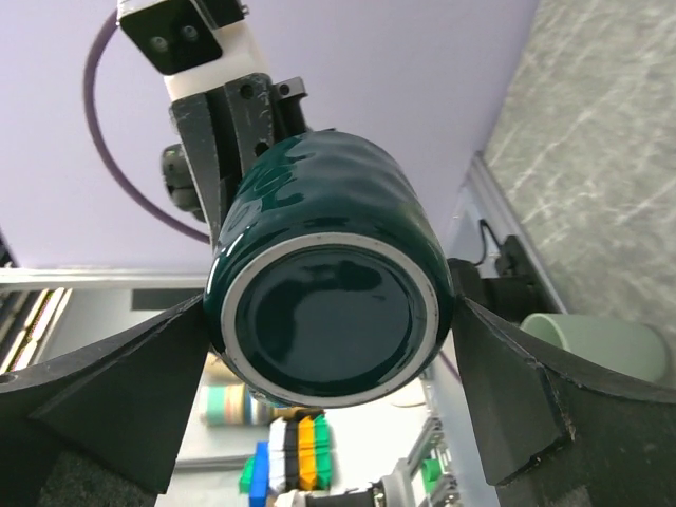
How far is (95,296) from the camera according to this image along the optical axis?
3.140 meters

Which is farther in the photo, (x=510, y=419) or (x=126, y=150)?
(x=126, y=150)

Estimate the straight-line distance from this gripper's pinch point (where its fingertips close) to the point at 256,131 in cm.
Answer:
11.2

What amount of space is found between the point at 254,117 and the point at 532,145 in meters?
0.478

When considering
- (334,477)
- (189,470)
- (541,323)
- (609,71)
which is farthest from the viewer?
(189,470)

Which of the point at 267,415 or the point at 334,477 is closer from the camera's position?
the point at 334,477

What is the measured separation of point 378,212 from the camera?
0.122 meters

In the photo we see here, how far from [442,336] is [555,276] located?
0.455 m

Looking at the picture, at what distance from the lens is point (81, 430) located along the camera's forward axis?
77mm

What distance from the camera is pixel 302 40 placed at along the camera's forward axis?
1.899 feet

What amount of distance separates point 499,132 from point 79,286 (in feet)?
2.807

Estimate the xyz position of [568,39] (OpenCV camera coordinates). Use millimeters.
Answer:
(270, -257, 496)

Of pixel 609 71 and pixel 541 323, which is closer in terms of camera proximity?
pixel 541 323

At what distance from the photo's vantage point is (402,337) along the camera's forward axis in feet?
0.442

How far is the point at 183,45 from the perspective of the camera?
0.225m

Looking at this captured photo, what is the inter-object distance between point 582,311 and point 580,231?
0.300 ft

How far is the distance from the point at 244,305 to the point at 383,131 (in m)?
0.609

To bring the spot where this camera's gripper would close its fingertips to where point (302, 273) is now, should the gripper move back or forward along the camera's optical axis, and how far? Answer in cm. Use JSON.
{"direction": "back", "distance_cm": 2.5}

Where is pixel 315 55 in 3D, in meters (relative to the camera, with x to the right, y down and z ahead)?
(-0.044, -0.282, 0.594)

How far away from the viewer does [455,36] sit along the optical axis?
0.590 m

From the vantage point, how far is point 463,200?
79.4 centimetres

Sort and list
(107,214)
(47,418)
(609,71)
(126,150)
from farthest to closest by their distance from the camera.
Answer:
1. (107,214)
2. (126,150)
3. (609,71)
4. (47,418)

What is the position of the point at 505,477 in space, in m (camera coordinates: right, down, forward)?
(0.037, 0.053, 0.096)

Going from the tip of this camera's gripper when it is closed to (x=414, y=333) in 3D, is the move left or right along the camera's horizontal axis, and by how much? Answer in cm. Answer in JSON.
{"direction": "right", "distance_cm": 2.7}

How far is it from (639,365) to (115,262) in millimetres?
874

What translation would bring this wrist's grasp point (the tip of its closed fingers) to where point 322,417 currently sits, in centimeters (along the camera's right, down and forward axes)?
(-12.6, 92.1, 218.7)

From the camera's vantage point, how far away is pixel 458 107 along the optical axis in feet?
2.192
